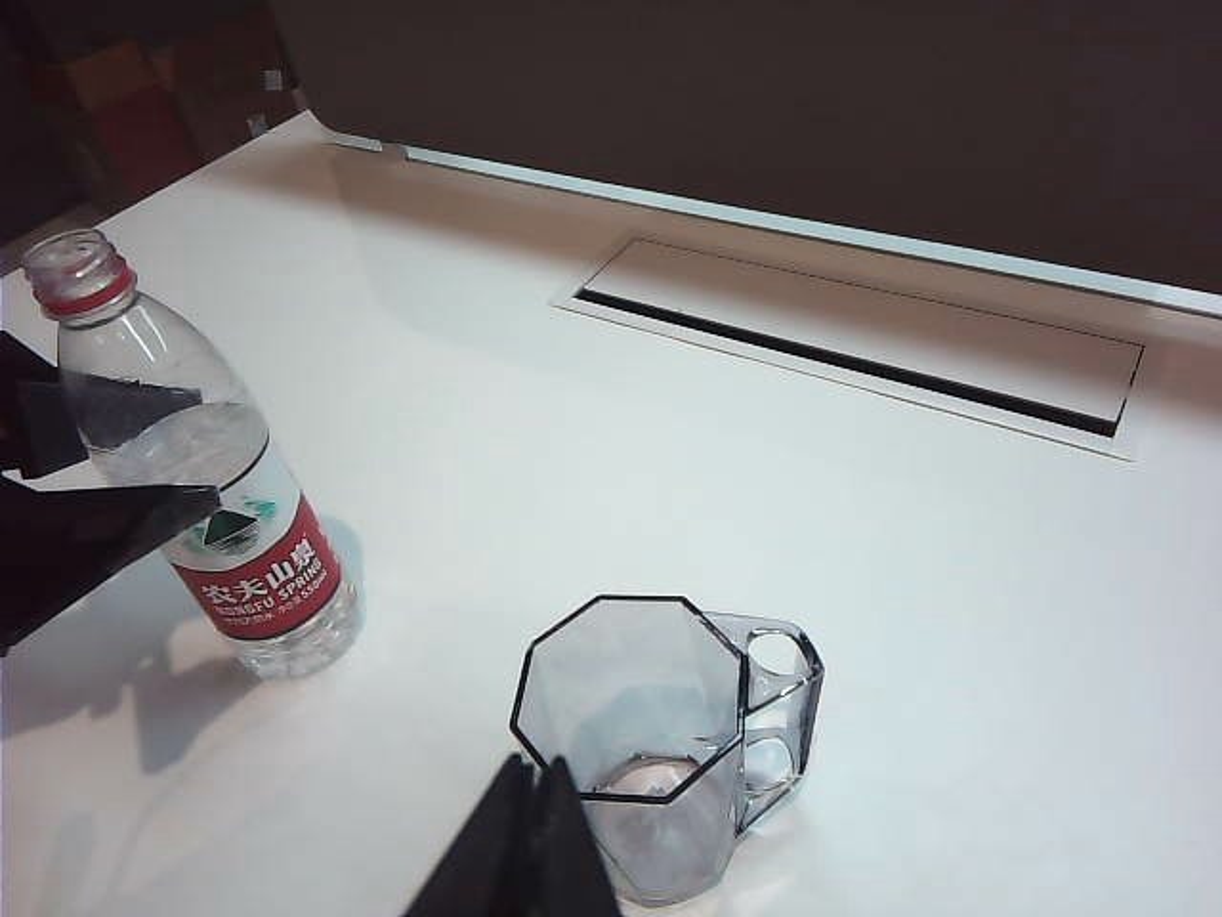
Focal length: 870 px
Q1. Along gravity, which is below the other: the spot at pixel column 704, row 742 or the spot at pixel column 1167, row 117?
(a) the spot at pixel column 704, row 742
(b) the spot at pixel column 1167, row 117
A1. a

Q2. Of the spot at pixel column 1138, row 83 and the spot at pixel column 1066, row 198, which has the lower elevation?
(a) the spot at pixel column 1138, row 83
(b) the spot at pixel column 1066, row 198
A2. b

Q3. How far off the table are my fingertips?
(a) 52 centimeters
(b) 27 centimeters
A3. b

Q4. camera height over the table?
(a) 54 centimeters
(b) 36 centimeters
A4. b

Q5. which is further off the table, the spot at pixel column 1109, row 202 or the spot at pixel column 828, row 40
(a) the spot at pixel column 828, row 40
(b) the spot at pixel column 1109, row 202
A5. a

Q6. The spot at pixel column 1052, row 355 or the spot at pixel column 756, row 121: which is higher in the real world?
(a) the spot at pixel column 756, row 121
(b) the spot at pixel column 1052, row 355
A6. a

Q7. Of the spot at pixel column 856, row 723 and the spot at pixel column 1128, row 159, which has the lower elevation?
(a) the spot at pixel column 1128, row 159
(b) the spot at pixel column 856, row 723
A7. b

